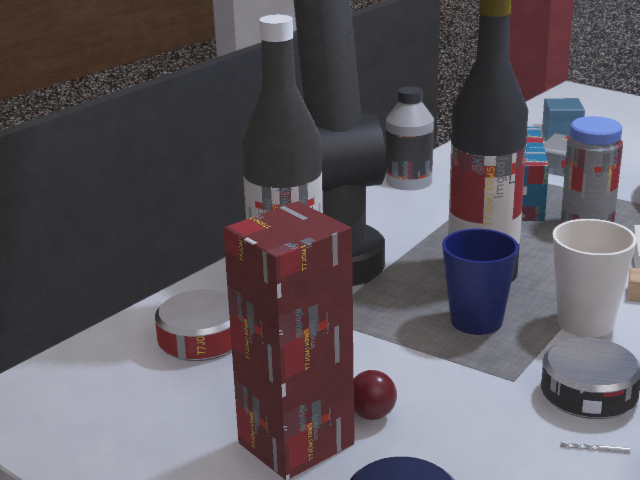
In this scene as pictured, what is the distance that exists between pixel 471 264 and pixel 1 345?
0.64 meters

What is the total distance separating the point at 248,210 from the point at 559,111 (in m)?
0.61

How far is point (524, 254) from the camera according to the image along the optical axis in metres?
1.20

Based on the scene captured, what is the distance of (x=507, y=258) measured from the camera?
101.2 cm

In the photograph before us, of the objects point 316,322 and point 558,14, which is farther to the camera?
point 558,14

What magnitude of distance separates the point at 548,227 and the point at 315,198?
1.165ft

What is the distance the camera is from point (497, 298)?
1034 mm

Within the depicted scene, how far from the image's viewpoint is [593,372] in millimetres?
930

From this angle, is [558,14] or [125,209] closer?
[125,209]

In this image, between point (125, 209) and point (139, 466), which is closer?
point (139, 466)

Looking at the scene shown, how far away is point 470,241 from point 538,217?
23.4 cm

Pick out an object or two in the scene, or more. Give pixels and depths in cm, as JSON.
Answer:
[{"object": "bottle", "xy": [489, 135], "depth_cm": 106.0}, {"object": "ball", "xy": [374, 394], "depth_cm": 91.0}]

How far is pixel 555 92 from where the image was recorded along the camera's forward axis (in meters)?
1.70

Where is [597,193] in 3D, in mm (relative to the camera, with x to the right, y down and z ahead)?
(307, -52, 1194)

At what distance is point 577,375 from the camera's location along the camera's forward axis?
92.6 cm

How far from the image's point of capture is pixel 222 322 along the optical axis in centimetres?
102.0

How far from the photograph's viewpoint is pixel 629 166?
1423mm

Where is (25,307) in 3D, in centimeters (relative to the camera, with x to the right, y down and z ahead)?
(-36.8, 8.4, 134.6)
